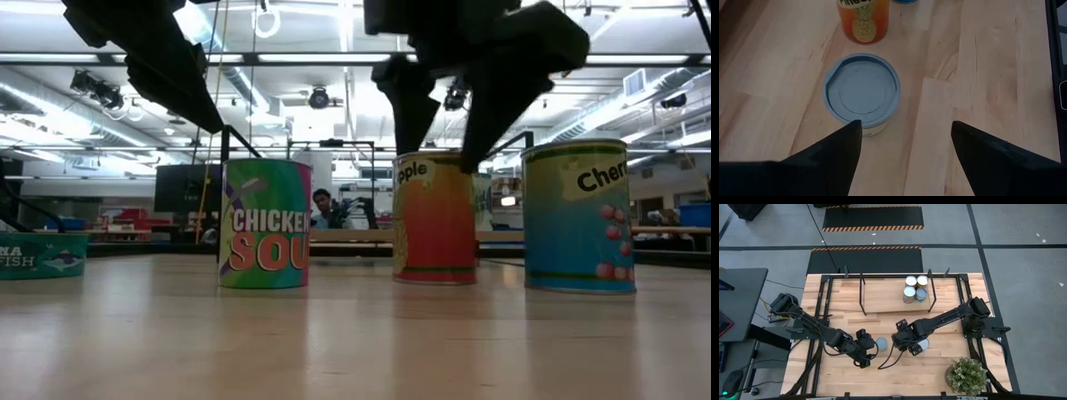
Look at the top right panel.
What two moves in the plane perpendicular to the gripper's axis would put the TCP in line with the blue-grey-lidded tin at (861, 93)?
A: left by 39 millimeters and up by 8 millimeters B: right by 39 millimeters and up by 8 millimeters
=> A
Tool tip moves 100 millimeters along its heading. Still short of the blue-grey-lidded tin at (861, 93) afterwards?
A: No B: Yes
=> A
